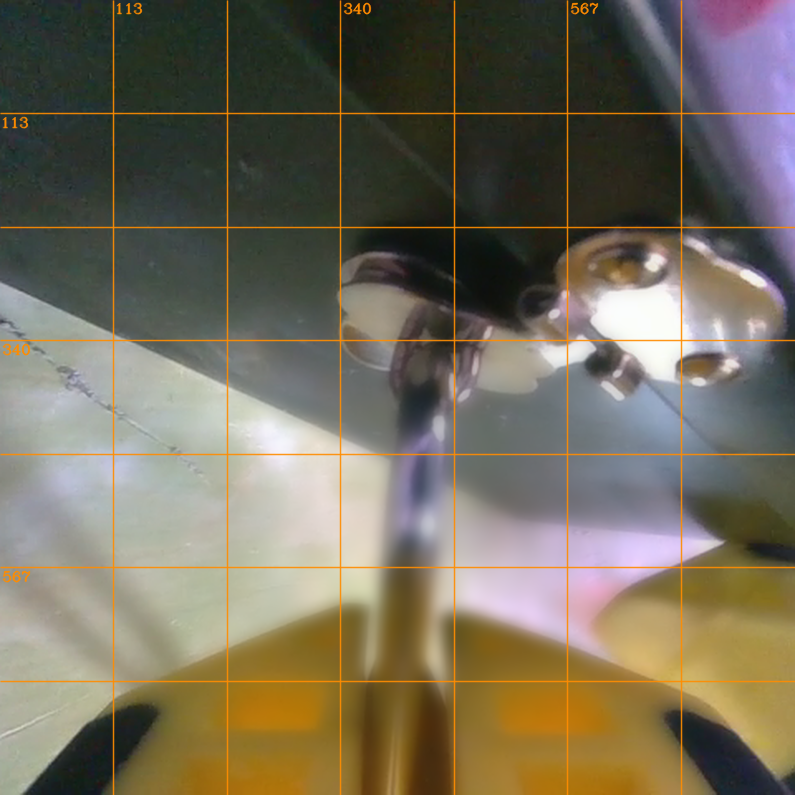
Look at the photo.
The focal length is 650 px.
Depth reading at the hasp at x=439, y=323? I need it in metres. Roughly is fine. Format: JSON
{"estimate_m": 0.06}
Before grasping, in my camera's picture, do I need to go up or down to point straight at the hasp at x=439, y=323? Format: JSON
{"estimate": "up"}
